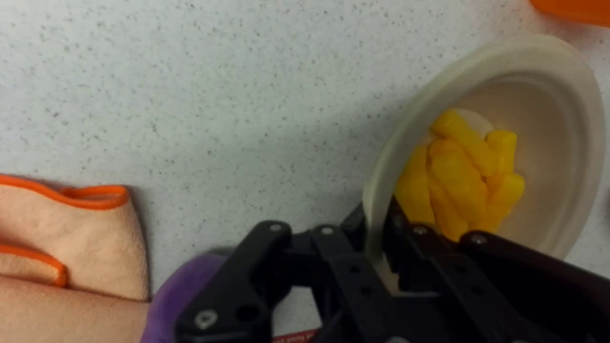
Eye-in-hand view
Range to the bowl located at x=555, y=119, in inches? Its depth is about 6.7 in.
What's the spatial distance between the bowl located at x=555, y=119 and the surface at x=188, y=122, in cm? Close to 19.3 cm.
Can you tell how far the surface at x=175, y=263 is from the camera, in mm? The camera is 236 mm from the surface at x=175, y=263.
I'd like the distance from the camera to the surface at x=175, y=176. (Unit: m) Roughly 0.214 m from the viewpoint.
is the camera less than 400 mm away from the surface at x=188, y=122 Yes.
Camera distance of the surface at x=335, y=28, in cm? Estimated at 20.0 cm.
